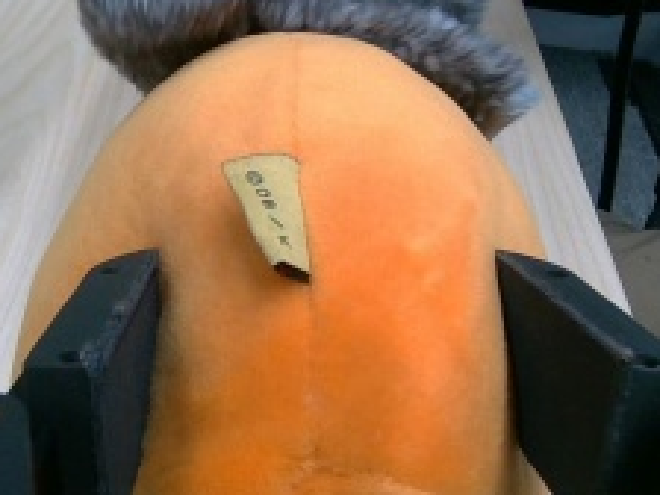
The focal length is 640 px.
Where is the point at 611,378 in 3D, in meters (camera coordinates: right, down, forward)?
(0.030, 0.014, 0.073)

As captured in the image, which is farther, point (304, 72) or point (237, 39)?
point (237, 39)

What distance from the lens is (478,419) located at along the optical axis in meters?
0.08

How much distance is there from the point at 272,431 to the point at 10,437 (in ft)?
0.10

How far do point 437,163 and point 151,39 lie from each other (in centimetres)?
6.5

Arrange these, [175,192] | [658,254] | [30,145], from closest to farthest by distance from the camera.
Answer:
1. [175,192]
2. [30,145]
3. [658,254]

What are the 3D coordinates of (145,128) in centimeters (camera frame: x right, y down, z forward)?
(-3.1, -2.0, 10.6)

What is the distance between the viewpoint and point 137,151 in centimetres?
10.4

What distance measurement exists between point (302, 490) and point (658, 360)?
0.04m

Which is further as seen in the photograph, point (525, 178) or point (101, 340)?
point (525, 178)

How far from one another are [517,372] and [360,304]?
25 millimetres

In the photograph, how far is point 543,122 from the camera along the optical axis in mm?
293

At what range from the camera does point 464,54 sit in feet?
0.47

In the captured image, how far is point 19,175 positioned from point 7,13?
5.25 inches

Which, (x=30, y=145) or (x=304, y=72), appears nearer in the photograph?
(x=304, y=72)

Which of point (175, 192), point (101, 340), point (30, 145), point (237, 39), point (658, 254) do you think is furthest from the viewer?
point (658, 254)

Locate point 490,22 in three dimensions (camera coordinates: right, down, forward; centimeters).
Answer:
(8.3, -11.8, 34.5)

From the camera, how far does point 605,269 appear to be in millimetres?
239

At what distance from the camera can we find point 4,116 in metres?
0.27

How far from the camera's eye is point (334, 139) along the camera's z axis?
0.303 feet

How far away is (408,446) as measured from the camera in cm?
7.9

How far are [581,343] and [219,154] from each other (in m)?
0.05

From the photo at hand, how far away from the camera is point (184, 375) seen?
85 mm
